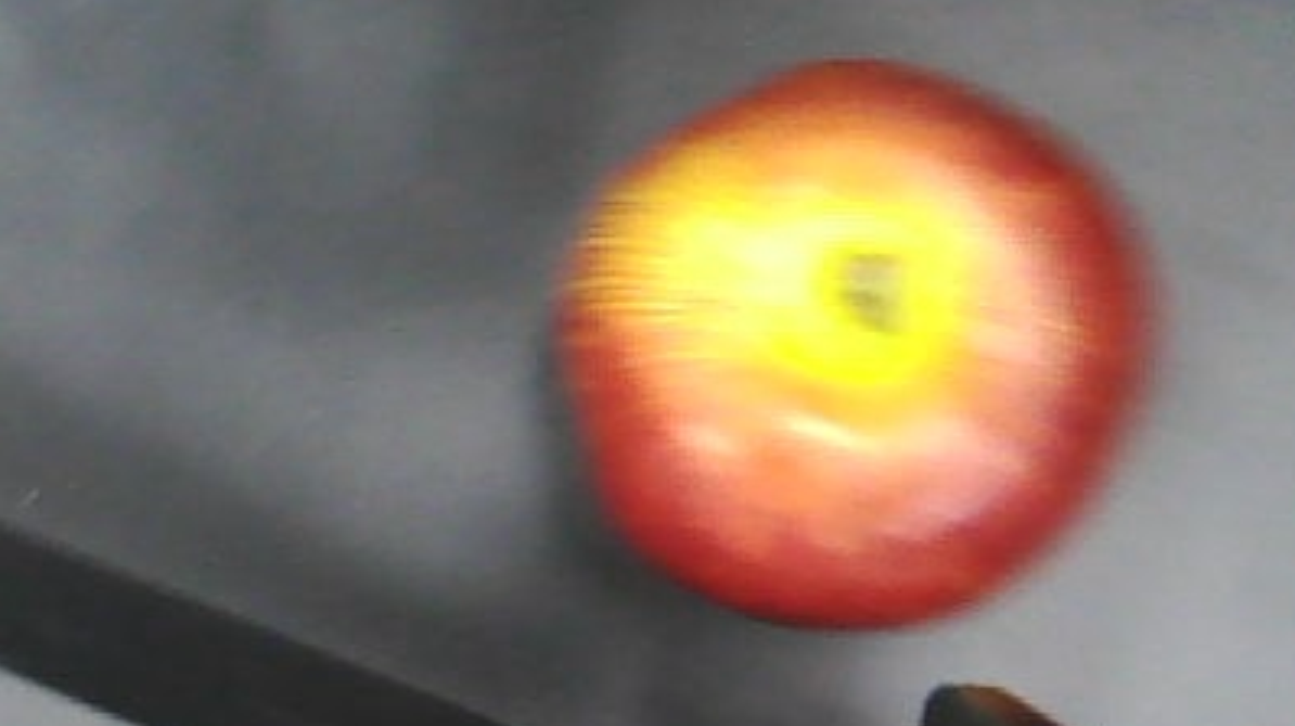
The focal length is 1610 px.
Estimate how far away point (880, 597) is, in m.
0.204
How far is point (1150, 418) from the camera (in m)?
0.238
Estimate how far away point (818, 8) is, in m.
0.251
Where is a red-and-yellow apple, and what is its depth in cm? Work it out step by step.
Location: (854, 343)
Edge pixels: (720, 600), (971, 96)
Span in pixels = √((971 - 720)² + (600 - 96)²) = 563 px
Real span ≈ 7.1 cm
Depth = focal length · real span / span in pixels = 1610 · 7.1 / 563 = 20.3 cm
